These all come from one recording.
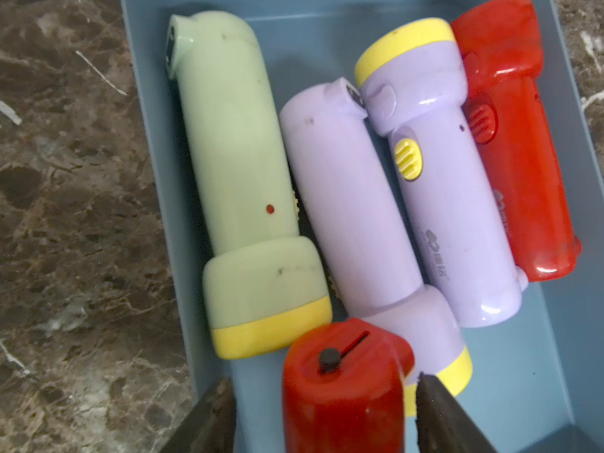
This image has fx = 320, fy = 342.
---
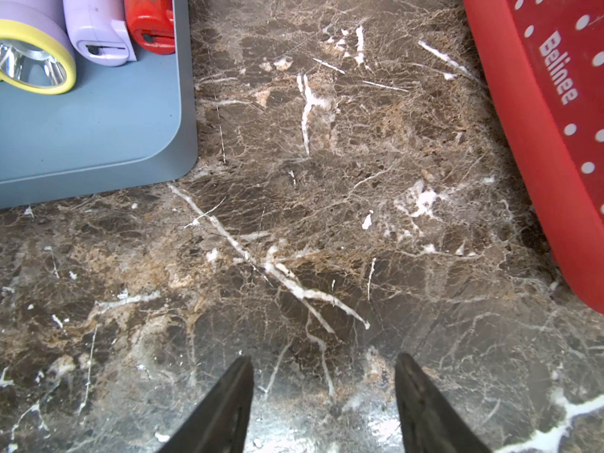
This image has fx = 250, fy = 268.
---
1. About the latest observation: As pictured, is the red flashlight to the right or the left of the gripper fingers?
Left.
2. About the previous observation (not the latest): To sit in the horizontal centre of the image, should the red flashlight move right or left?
Left.
